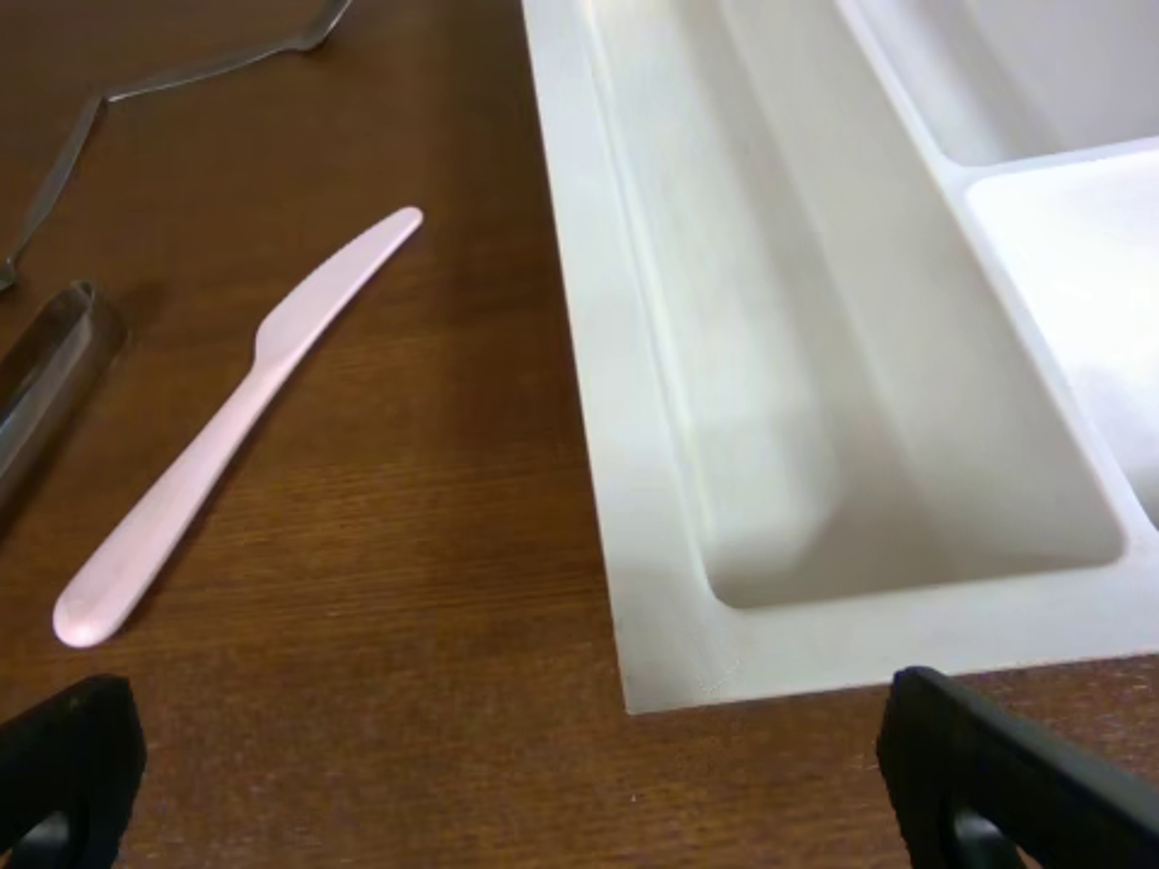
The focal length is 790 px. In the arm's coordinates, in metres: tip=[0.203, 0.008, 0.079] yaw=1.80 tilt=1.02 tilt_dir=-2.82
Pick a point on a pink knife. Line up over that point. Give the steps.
Pink knife: pixel (114, 578)
Going straight down, the gripper lands at: (578, 810)
Offset right in the picture ≈ -0.127 m
Offset up in the picture ≈ 0.059 m
Picture right, in the arm's axes = (cos(yaw), sin(yaw)) = (cos(1.80), sin(1.80)) = (-0.227, 0.974)
Picture up, in the arm's axes = (-sin(yaw), cos(yaw)) = (-0.974, -0.227)
Move = offset right × picture right + offset up × picture up = -0.127 × (-0.227, 0.974) + 0.059 × (-0.974, -0.227) = (-0.029, -0.137) m
Goal = tip + move = (0.203, 0.008) + (-0.029, -0.137) = (0.174, -0.129) m
Length of the move = √((-0.029)² + (-0.137)²) = 0.140 m
Already lined up (within 0.02 m)? 0.140 ≥ 0.02, so no
